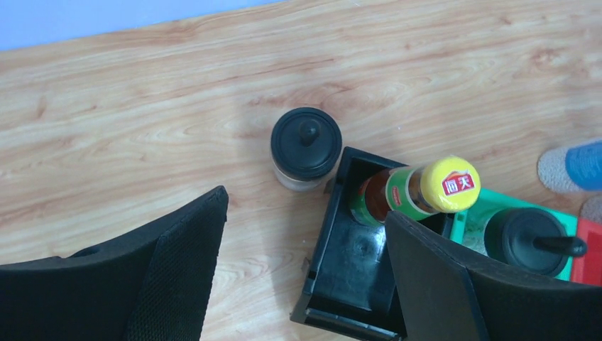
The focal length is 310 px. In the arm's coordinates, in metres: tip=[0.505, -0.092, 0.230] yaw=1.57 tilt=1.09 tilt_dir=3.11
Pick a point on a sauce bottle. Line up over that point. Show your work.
Sauce bottle: at (435, 188)
Where the gripper would land: (297, 229)
Offset right in the picture ≈ 0.076 m
Offset up in the picture ≈ 0.016 m
Picture right, in the arm's axes = (cos(yaw), sin(yaw)) = (cos(1.57), sin(1.57)) = (0.001, 1.000)
Picture up, in the arm's axes = (-sin(yaw), cos(yaw)) = (-1.000, 0.001)
Move = offset right × picture right + offset up × picture up = 0.076 × (0.001, 1.000) + 0.016 × (-1.000, 0.001) = (-0.016, 0.076) m
Goal = tip + move = (0.505, -0.092) + (-0.016, 0.076) = (0.489, -0.016) m
Distance to move = √((-0.016)² + 0.076²) = 0.078 m
Lined up before moving (within 0.02 m)? 0.078 ≥ 0.02, so no
